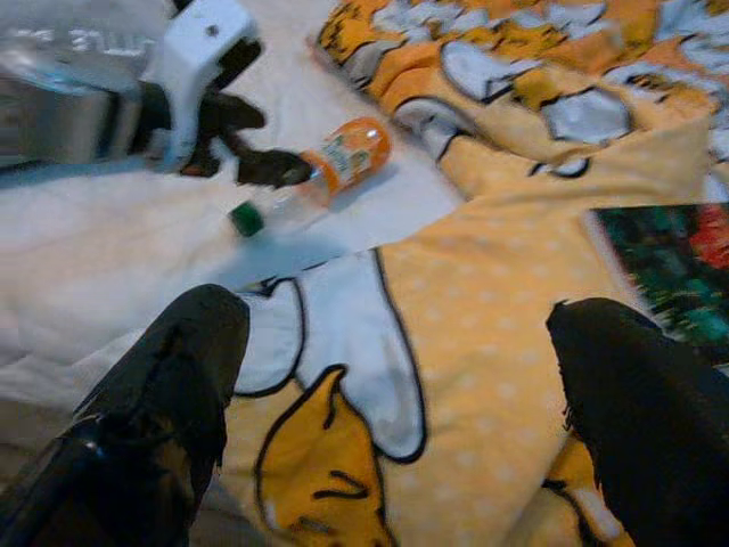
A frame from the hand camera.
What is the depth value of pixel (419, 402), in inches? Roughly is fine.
12
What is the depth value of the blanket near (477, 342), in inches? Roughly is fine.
13
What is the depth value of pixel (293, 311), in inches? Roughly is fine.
14
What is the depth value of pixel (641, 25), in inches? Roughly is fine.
28
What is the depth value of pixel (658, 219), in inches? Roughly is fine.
15
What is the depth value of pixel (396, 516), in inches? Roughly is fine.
12
